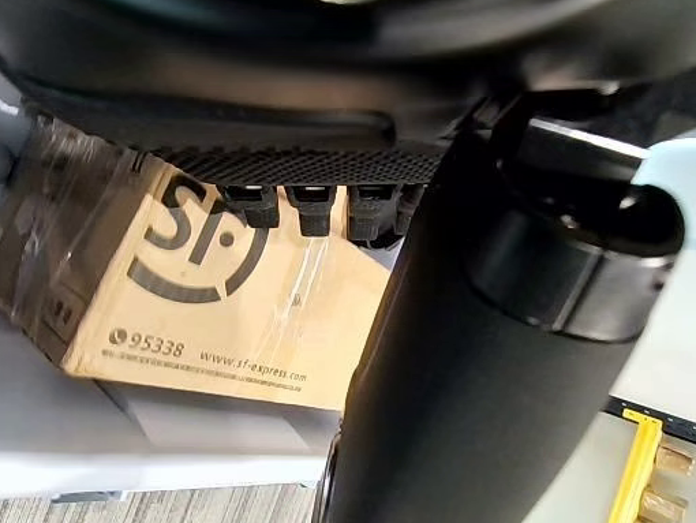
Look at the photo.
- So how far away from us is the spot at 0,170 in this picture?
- 13.8 inches
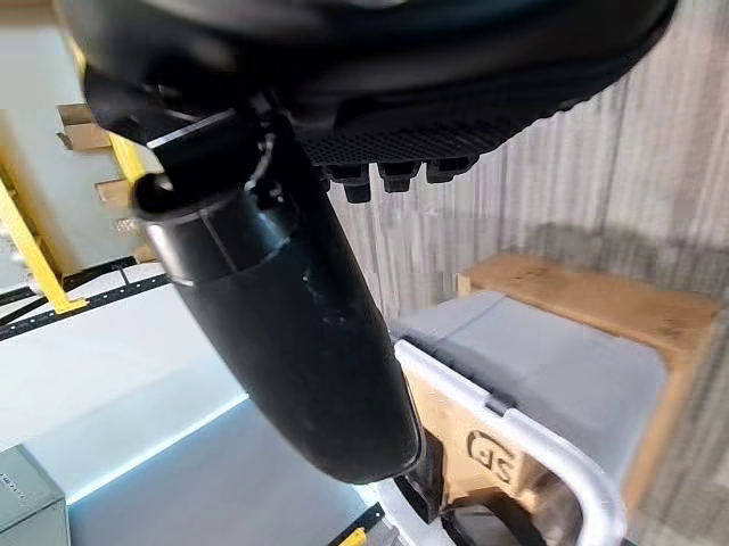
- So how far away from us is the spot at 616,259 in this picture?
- 23.5 inches
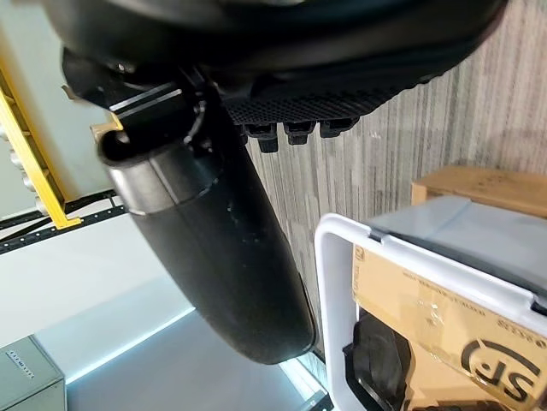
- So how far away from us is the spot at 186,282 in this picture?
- 2.8 inches
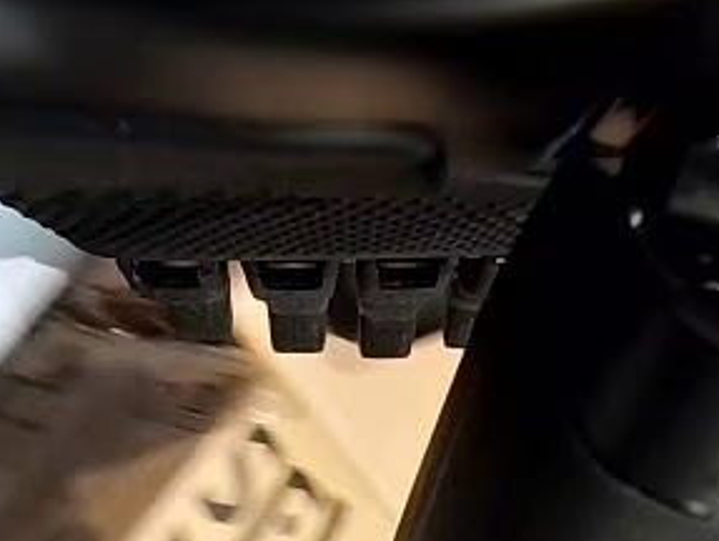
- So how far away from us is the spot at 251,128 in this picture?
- 2.4 inches
